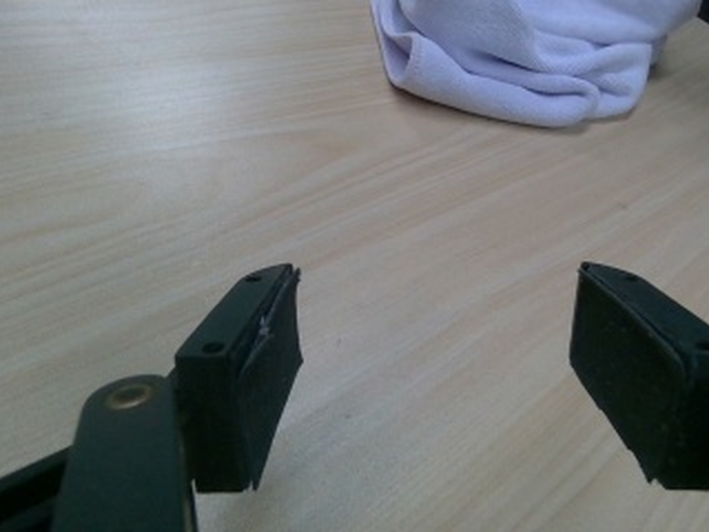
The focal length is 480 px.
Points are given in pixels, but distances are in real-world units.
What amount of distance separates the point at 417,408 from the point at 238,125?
0.484ft

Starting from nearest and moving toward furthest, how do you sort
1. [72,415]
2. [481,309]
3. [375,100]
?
[72,415]
[481,309]
[375,100]

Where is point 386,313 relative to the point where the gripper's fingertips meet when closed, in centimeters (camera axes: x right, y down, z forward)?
(-0.6, 1.0, 6.4)

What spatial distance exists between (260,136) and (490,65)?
149 millimetres

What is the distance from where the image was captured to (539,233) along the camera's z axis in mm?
223

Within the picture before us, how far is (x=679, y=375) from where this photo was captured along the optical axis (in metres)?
0.06

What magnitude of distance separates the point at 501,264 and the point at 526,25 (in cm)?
15.3

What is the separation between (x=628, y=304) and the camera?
79 mm

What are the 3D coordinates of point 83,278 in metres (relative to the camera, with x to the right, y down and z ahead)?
(-0.086, 0.004, 0.160)

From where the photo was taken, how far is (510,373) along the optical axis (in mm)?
172

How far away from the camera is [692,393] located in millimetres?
63

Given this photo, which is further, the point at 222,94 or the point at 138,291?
the point at 222,94

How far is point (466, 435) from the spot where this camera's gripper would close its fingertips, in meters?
0.07

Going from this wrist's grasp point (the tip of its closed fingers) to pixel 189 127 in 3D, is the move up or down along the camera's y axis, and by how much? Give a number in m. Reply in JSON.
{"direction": "up", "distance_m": 0.067}

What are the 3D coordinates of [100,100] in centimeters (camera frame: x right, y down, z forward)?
(-10.7, -7.0, 21.1)

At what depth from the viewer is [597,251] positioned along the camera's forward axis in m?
0.22

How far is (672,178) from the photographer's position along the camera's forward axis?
0.28m

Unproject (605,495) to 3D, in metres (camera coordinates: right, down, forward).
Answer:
(0.082, 0.075, 0.151)

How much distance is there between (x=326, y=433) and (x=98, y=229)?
105 millimetres

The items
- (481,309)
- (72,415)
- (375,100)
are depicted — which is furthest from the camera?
(375,100)

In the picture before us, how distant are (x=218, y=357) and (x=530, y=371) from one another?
13.9 centimetres

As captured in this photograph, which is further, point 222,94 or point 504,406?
point 222,94

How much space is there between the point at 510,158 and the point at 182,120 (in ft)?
0.54

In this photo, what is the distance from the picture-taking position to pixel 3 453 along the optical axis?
0.13 m

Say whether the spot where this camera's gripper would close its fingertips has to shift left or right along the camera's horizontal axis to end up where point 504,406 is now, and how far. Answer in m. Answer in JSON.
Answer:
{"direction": "right", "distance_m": 0.034}

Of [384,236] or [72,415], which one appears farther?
[384,236]

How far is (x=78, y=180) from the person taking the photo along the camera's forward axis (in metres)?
0.18
